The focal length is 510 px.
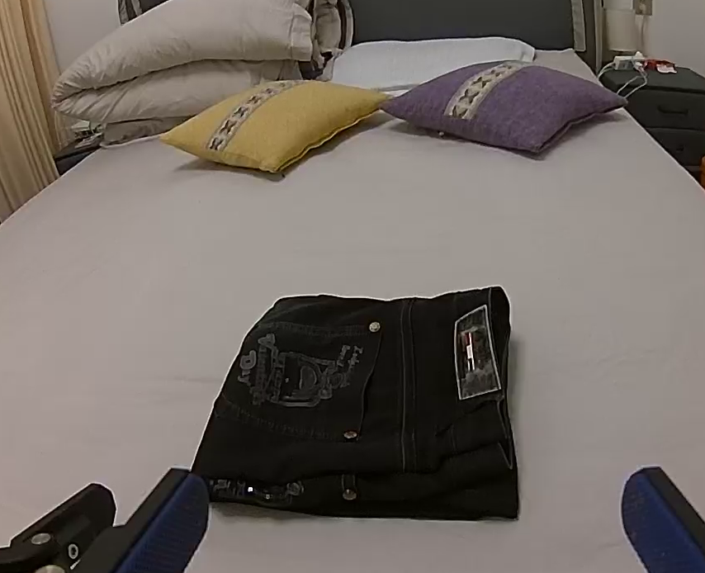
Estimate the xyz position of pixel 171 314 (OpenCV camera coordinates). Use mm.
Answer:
(-307, 43, 830)

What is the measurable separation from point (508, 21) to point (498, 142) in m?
1.262

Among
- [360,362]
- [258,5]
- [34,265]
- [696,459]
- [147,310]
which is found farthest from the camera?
[258,5]

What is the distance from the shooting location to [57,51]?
2.493 metres

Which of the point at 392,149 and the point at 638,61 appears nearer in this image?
the point at 392,149

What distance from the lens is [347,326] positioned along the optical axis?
655 millimetres

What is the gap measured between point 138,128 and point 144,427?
1665mm

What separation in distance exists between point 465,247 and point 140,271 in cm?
63.8

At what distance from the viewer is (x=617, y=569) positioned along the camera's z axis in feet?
1.160

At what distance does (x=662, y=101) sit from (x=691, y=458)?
197.4cm

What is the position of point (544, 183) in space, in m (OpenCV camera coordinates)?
(0.397, -0.221, 1.012)

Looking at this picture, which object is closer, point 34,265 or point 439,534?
point 439,534

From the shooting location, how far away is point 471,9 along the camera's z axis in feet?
6.710

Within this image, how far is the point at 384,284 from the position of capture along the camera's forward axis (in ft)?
2.589

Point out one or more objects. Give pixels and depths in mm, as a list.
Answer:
- nightstand (664, 94): 1811 mm
- yellow cushion (272, 123): 1299 mm
- purple cushion (503, 102): 1186 mm
- folded duvet (215, 54): 1724 mm

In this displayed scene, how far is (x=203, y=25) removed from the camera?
1.674 meters

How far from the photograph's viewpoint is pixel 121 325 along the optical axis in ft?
2.740

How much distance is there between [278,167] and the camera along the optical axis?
124.5cm
